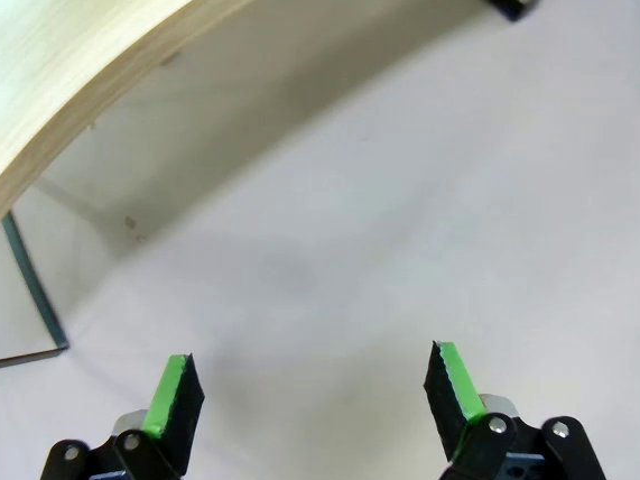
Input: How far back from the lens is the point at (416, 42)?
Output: About 24.7 cm.
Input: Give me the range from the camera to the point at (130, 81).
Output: About 10.0 cm.
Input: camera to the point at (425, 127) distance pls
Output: About 24.1 cm.
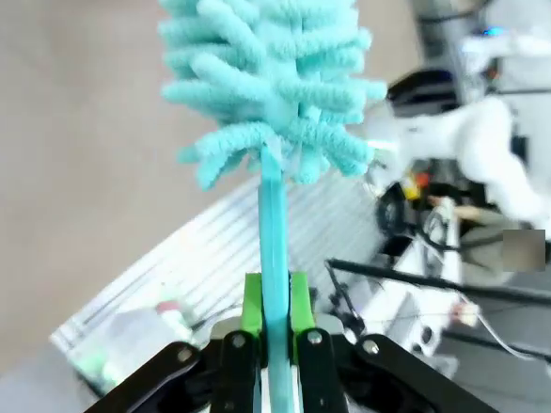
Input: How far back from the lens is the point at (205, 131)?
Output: About 47.0 cm.
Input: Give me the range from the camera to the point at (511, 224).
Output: About 178.5 cm.
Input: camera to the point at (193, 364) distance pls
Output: About 9.7 cm.
